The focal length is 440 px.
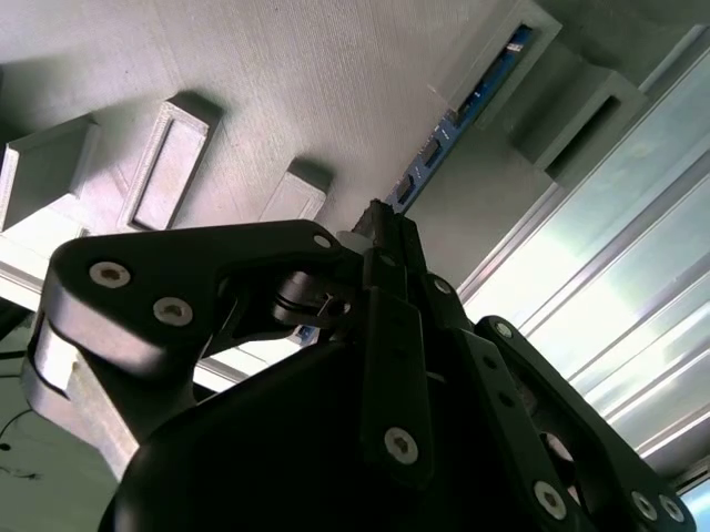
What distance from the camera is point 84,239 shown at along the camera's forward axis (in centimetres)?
7.9

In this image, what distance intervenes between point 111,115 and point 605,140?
0.562ft

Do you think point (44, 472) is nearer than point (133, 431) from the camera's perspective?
No

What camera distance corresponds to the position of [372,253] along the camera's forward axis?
0.12m

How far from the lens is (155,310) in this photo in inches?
2.89

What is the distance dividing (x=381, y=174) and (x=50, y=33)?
12.4 cm

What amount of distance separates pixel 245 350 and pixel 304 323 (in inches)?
5.02

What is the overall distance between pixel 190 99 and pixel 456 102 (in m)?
0.09

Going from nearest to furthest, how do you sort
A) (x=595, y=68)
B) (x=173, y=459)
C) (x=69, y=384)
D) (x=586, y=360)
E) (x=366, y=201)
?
(x=173, y=459), (x=69, y=384), (x=595, y=68), (x=366, y=201), (x=586, y=360)

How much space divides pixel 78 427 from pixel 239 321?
3.8 cm

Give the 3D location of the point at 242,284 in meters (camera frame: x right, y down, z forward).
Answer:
(-0.025, 0.005, 0.099)

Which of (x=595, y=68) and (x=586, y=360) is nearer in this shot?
(x=595, y=68)

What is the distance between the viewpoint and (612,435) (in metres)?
0.10

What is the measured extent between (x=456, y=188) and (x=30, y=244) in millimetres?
192

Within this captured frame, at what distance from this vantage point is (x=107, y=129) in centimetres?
16.5

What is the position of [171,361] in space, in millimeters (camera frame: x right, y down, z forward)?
(-29, 16, 70)

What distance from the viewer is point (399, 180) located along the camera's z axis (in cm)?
16.9

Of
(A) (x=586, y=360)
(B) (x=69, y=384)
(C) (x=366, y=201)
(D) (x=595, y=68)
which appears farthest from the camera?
(A) (x=586, y=360)

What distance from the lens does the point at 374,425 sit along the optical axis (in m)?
0.07

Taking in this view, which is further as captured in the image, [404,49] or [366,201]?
[366,201]

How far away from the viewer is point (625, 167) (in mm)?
172

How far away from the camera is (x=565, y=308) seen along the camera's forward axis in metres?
0.21

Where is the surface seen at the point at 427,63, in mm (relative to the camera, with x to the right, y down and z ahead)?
(25, -68, 150)
